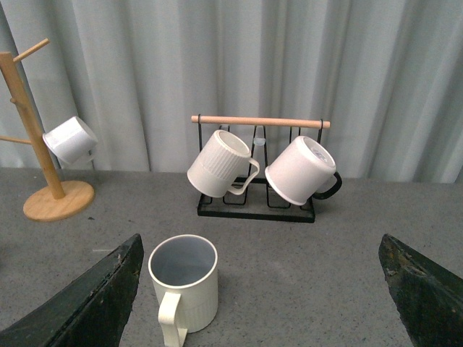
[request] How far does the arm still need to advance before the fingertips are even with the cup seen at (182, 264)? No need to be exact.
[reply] 21 cm
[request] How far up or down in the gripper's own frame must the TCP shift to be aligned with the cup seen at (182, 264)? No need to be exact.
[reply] down: 24 cm
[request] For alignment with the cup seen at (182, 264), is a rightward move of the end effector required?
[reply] nope
